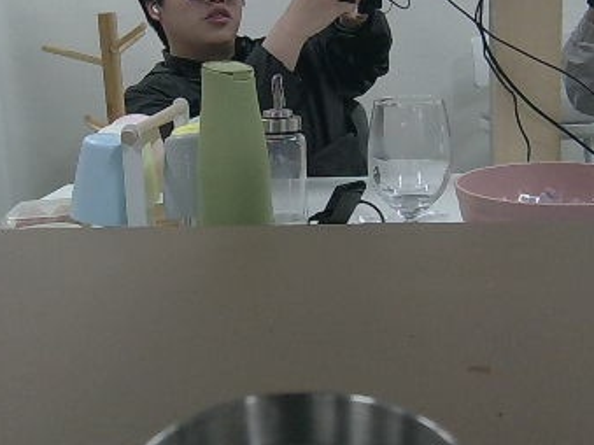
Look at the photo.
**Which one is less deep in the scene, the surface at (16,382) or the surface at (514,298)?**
surface at (16,382)

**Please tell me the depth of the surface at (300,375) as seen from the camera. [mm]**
409

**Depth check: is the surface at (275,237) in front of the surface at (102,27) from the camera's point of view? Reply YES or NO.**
YES.

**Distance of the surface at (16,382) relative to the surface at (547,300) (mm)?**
302

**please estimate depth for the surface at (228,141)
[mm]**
725

